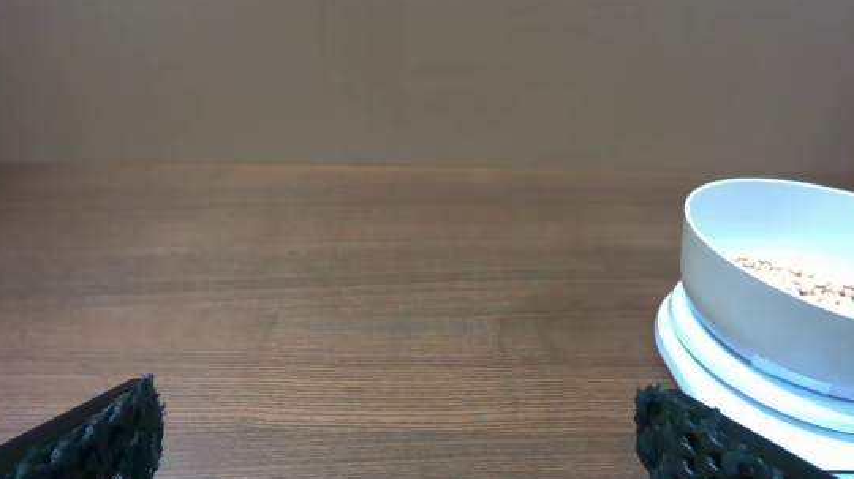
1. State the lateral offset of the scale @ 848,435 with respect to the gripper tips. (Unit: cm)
right by 22.8
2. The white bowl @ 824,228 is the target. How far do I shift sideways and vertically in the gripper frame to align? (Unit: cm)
right by 28.7 / down by 8.3
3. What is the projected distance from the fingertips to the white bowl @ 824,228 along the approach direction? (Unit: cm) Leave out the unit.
24.8
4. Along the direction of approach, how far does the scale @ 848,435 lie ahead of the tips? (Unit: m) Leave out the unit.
0.121
